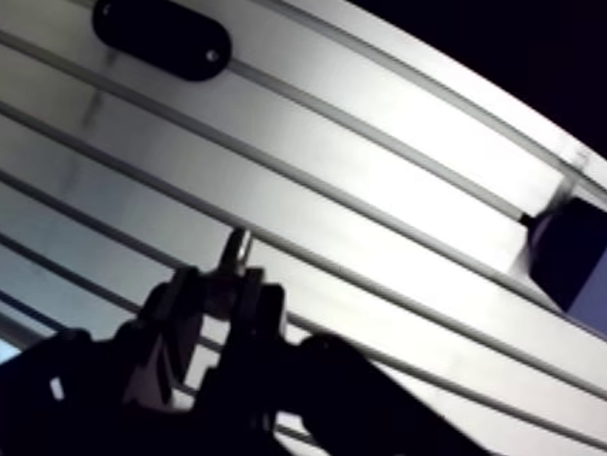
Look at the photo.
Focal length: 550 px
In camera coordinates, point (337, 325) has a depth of 411 mm.
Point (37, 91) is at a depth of 359 mm.
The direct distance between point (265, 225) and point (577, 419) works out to 344 mm.
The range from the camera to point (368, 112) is 366 mm.
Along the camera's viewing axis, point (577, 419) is 443 mm out.
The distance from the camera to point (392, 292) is 410 mm.
